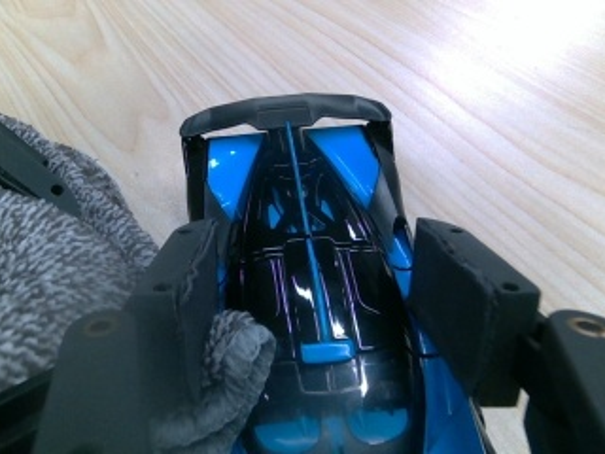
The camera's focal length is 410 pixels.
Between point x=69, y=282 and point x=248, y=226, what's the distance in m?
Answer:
~0.039 meters
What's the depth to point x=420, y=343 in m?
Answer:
~0.084 meters
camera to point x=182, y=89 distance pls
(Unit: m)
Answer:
~0.195 meters
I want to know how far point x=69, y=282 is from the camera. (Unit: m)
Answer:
~0.079 meters
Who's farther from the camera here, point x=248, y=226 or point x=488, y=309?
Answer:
point x=248, y=226
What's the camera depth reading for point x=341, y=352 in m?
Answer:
~0.086 meters
